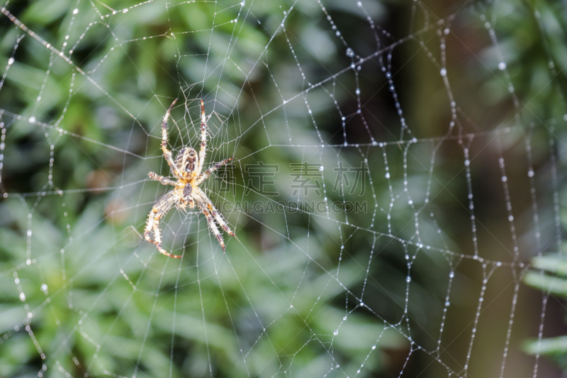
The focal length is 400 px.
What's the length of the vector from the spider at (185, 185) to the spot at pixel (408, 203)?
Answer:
About 1.9 inches.
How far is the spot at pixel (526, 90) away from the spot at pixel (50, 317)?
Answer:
About 3.7 inches.
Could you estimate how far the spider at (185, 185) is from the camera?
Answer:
About 3.4 inches.
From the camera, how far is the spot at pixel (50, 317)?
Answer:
About 2.7 inches.
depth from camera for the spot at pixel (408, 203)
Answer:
About 3.3 inches.
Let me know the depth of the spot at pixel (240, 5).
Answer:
About 2.8 inches.
